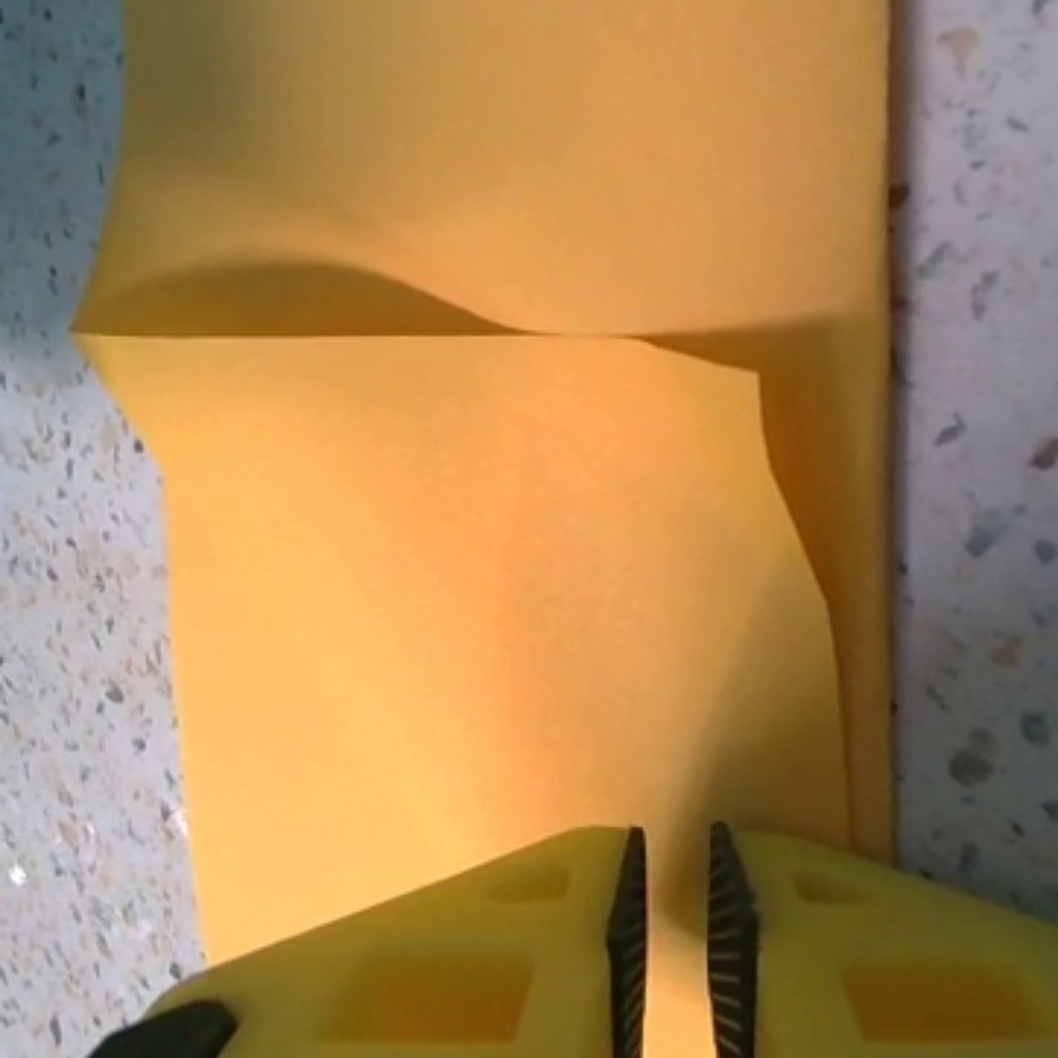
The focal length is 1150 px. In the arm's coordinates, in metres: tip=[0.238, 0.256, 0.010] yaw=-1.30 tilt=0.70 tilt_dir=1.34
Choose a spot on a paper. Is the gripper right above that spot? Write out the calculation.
Paper: pixel (480, 322)
Where the gripper would land: (704, 868)
Gap right in the image ≈ -0.024 m
Gap up in the image ≈ 0.046 m
Image right, in the arm's axes = (cos(yaw), sin(yaw)) = (cos(-1.30), sin(-1.30)) = (0.267, -0.964)
Image up, in the arm's axes = (-sin(yaw), cos(yaw)) = (0.964, 0.267)
Move = gap right · image right + gap up · image up = -0.024 · (0.267, -0.964) + 0.046 · (0.964, 0.267) = (0.038, 0.035) m
Target = tip + move = (0.238, 0.256) + (0.038, 0.035) = (0.276, 0.291) m
Length of the move = √(0.038² + 0.035²) = 0.052 m
Lined up (within 0.02 m)? 0.052 ≥ 0.02, so no
